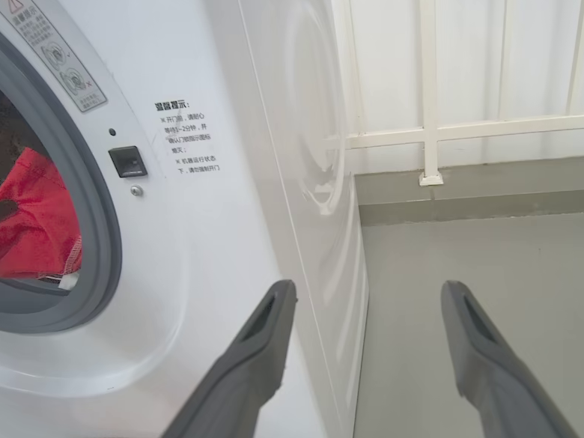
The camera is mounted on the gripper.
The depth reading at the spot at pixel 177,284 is 31.8 cm.
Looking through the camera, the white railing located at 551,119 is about 86.0 cm away.
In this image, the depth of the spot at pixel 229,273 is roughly 28.3 cm.
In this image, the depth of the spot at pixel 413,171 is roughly 106.9 cm.
